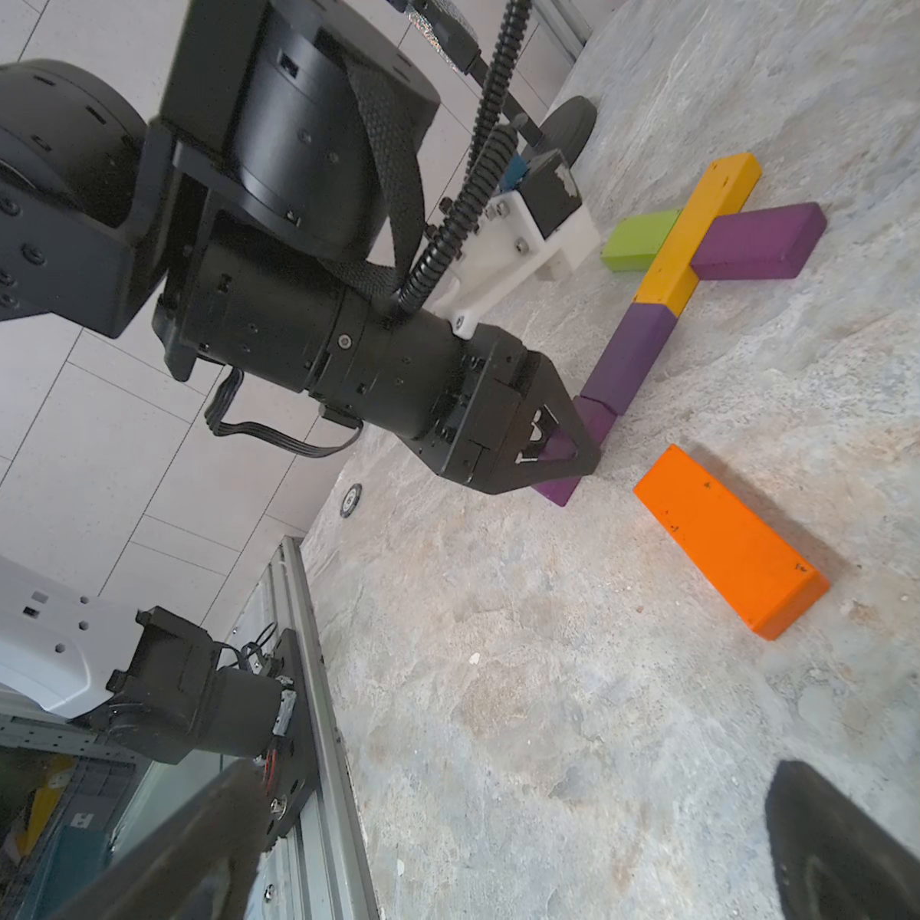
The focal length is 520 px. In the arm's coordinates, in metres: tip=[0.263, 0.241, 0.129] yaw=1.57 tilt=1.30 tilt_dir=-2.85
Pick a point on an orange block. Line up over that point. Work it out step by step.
Orange block: pixel (760, 573)
Where the gripper would land: (796, 857)
Offset right in the image: about 0.021 m (as if seen from straight overhead; perspective puts the point's pixel left of the landing spot)
Offset up in the image: about 0.078 m
Image right, in the arm's axes = (cos(yaw), sin(yaw)) = (cos(1.57), sin(1.57)) = (0.001, 1.000)
Image up, in the arm's axes = (-sin(yaw), cos(yaw)) = (-1.000, 0.001)
Move = offset right * image right + offset up * image up = 0.021 * (0.001, 1.000) + 0.078 * (-1.000, 0.001) = (-0.078, 0.021) m
Target = tip + move = (0.263, 0.241) + (-0.078, 0.021) = (0.185, 0.262) m
Length of the move = sqrt((-0.078)^2 + 0.021^2) = 0.081 m
Lined up to begin with (within 0.02 m)? 0.081 >= 0.02, so no
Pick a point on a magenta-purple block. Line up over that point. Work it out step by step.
Magenta-purple block: pixel (596, 416)
Where the gripper would land: (796, 857)
Offset right in the image: about -0.038 m
Offset up in the image: about 0.199 m
Image right, in the arm's axes = (cos(yaw), sin(yaw)) = (cos(1.57), sin(1.57)) = (0.001, 1.000)
Image up, in the arm's axes = (-sin(yaw), cos(yaw)) = (-1.000, 0.001)
Move = offset right * image right + offset up * image up = -0.038 * (0.001, 1.000) + 0.199 * (-1.000, 0.001) = (-0.199, -0.038) m
Target = tip + move = (0.263, 0.241) + (-0.199, -0.038) = (0.064, 0.203) m
Length of the move = sqrt((-0.199)^2 + (-0.038)^2) = 0.203 m
Lined up to begin with (within 0.02 m)? 0.203 >= 0.02, so no
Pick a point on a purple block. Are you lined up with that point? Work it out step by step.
Purple block: pixel (755, 244)
Where the gripper would land: (796, 857)
Offset right in the image: about 0.070 m (as if seen from straight overhead; perspective puts the point's pixel left of the landing spot)
Offset up in the image: about 0.232 m
Image right, in the arm's axes = (cos(yaw), sin(yaw)) = (cos(1.57), sin(1.57)) = (0.001, 1.000)
Image up, in the arm's axes = (-sin(yaw), cos(yaw)) = (-1.000, 0.001)
Move = offset right * image right + offset up * image up = 0.070 * (0.001, 1.000) + 0.232 * (-1.000, 0.001) = (-0.232, 0.070) m
Target = tip + move = (0.263, 0.241) + (-0.232, 0.070) = (0.031, 0.311) m
Length of the move = sqrt((-0.232)^2 + 0.070^2) = 0.242 m
Lined up (within 0.02 m)? 0.242 >= 0.02, so no
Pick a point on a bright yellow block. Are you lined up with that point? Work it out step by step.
Bright yellow block: pixel (730, 180)
Where the gripper would land: (796, 857)
Offset right in the image: about 0.075 m (as if seen from straight overhead; perspective puts the point's pixel left of the landing spot)
Offset up in the image: about 0.292 m
Image right, in the arm's axes = (cos(yaw), sin(yaw)) = (cos(1.57), sin(1.57)) = (0.001, 1.000)
Image up, in the arm's axes = (-sin(yaw), cos(yaw)) = (-1.000, 0.001)
Move = offset right * image right + offset up * image up = 0.075 * (0.001, 1.000) + 0.292 * (-1.000, 0.001) = (-0.292, 0.075) m
Target = tip + move = (0.263, 0.241) + (-0.292, 0.075) = (-0.029, 0.316) m
Length of the move = sqrt((-0.292)^2 + 0.075^2) = 0.301 m
Lined up (within 0.02 m)? 0.301 >= 0.02, so no
